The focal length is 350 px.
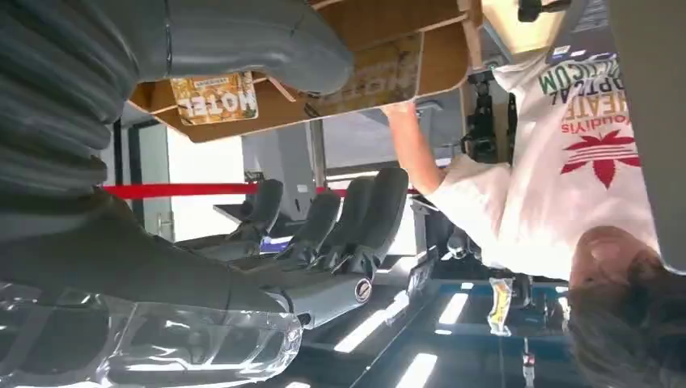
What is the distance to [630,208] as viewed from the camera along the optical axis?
58.9 cm

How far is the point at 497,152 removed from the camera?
1.987m

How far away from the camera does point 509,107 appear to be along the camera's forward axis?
2.075 m

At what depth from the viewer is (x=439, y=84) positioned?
16.3 centimetres
